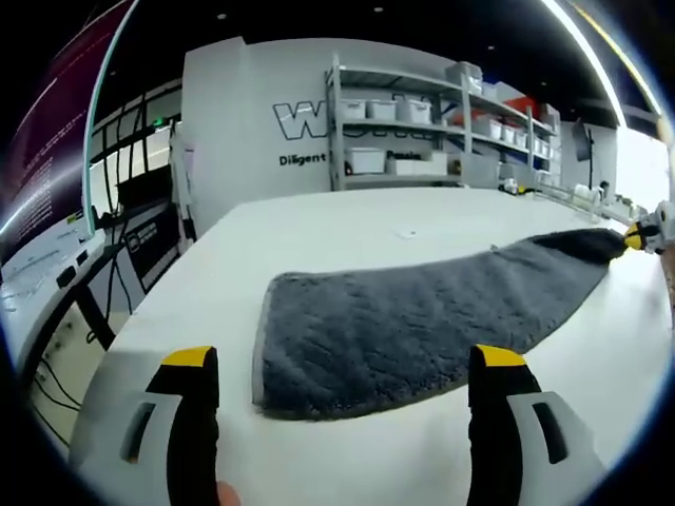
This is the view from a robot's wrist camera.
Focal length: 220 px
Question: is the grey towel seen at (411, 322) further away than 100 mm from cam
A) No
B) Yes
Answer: B

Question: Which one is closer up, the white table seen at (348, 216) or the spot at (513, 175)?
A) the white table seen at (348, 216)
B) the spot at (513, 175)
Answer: A

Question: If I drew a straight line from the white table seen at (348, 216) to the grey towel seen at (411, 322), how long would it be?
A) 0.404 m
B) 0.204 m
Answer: A

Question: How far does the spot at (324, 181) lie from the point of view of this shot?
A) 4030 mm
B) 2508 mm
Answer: B

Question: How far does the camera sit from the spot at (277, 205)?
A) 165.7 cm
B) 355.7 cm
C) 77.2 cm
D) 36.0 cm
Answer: C

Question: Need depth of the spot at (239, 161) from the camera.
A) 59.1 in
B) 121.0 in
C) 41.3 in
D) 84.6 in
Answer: D

